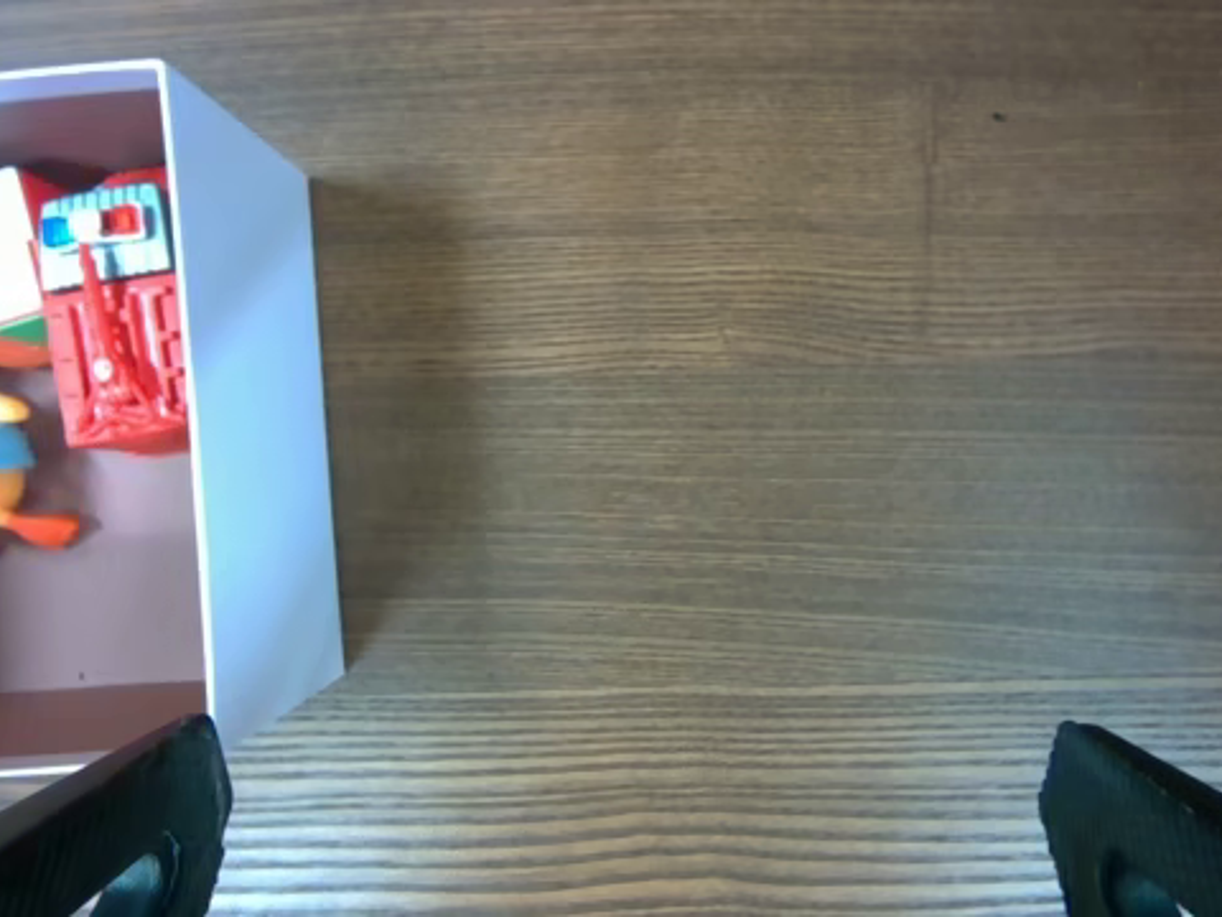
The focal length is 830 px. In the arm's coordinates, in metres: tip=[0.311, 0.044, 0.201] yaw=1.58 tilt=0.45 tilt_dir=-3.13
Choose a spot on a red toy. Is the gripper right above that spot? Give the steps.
Red toy: pixel (103, 230)
Where the gripper would land: (645, 562)
Offset right in the picture ≈ -0.159 m
Offset up in the picture ≈ 0.102 m
Picture right, in the arm's axes = (cos(yaw), sin(yaw)) = (cos(1.58), sin(1.58)) = (-0.009, 1.000)
Picture up, in the arm's axes = (-sin(yaw), cos(yaw)) = (-1.000, -0.009)
Move = offset right × picture right + offset up × picture up = -0.159 × (-0.009, 1.000) + 0.102 × (-1.000, -0.009) = (-0.101, -0.160) m
Goal = tip + move = (0.311, 0.044) + (-0.101, -0.160) = (0.210, -0.116) m
Length of the move = √((-0.101)² + (-0.160)²) = 0.189 m
Lined up (within 0.02 m)? 0.189 ≥ 0.02, so no
